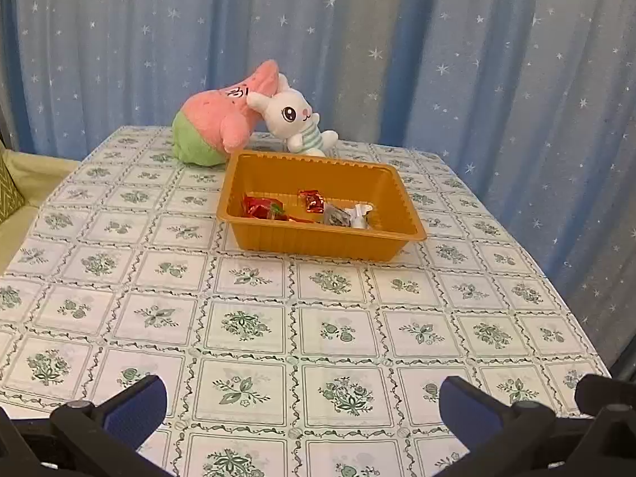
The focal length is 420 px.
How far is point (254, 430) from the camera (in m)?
0.352
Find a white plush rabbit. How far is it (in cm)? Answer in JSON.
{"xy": [288, 116], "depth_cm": 73.0}
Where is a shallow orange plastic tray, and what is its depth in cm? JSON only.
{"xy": [254, 172], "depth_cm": 66.5}
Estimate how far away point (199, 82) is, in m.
1.042
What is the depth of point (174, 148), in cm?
74.6
